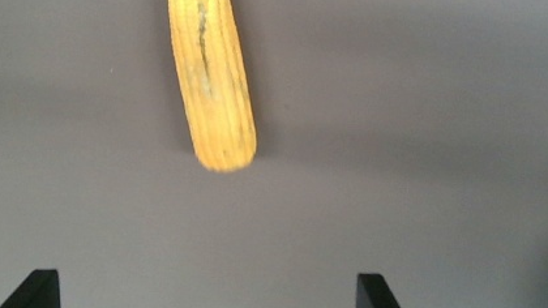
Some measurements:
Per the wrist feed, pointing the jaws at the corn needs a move up.
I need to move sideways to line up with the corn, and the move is 1.5 centimetres left.
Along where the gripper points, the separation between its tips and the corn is 18.5 centimetres.
